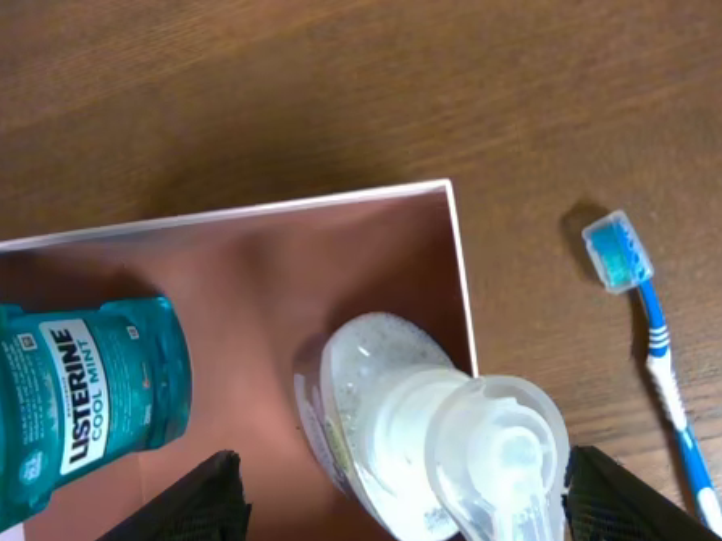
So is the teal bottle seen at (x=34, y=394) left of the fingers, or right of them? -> left
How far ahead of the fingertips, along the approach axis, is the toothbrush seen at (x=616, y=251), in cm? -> 16.6 centimeters
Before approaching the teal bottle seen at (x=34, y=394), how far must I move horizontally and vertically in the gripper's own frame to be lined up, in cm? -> 12.8 centimeters left, 3.8 centimeters down
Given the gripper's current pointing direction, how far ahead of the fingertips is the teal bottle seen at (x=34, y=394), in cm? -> 7.3 centimeters
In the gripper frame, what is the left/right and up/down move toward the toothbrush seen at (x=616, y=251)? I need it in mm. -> 100 millimeters right, 22 millimeters down
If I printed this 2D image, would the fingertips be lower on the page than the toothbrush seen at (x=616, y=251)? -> yes
